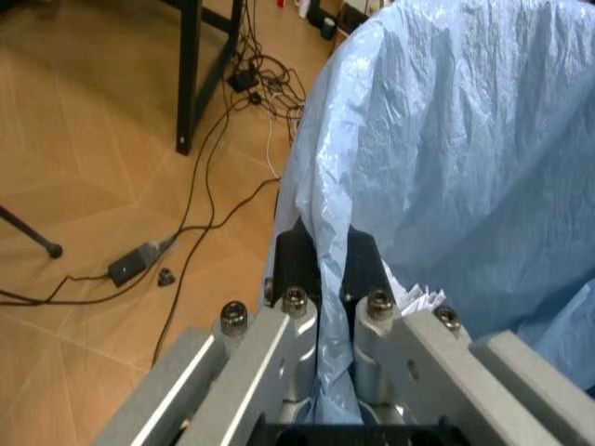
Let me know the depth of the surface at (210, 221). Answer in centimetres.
approx. 112.1cm
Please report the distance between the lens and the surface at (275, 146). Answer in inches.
approx. 57.4in
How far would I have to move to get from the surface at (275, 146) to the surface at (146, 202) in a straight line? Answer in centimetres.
approx. 62.3cm
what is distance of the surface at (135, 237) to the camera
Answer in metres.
approx. 0.992m
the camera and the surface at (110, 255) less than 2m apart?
yes
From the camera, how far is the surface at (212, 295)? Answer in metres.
approx. 0.982m
